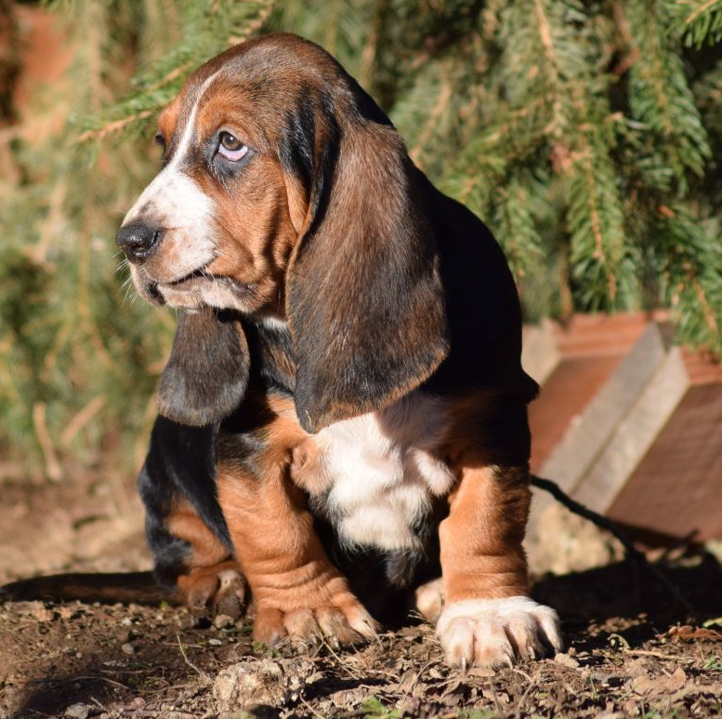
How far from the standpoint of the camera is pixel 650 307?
5266 mm

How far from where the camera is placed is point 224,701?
94.6 inches

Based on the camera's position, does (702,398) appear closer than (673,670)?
No

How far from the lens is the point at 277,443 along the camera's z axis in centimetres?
293

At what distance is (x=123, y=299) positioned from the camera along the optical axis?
4981 millimetres

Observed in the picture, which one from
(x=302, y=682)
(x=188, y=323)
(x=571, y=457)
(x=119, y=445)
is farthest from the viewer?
(x=119, y=445)

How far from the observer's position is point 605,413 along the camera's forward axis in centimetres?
449

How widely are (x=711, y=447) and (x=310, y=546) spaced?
6.26ft

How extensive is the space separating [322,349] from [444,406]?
384 mm

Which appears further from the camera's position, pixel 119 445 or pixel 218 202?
pixel 119 445

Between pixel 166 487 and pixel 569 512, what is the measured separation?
1.62 metres

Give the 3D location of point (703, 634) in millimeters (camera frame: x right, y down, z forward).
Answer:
(826, 662, 2963)

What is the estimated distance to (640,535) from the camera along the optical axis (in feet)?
14.9

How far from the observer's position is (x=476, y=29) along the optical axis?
398 centimetres

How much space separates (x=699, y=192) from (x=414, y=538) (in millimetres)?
1715

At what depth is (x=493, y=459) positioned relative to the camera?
9.53ft

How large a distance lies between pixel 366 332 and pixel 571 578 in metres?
1.90

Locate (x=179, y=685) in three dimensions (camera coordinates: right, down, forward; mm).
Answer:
(-394, 708, 2643)

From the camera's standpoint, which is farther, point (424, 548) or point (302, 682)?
point (424, 548)

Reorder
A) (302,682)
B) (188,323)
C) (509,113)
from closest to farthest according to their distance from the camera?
(302,682)
(188,323)
(509,113)

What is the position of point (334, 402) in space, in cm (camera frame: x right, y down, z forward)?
(-6, 9, 261)

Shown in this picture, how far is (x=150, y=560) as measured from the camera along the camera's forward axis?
15.9 ft

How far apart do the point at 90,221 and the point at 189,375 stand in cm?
226
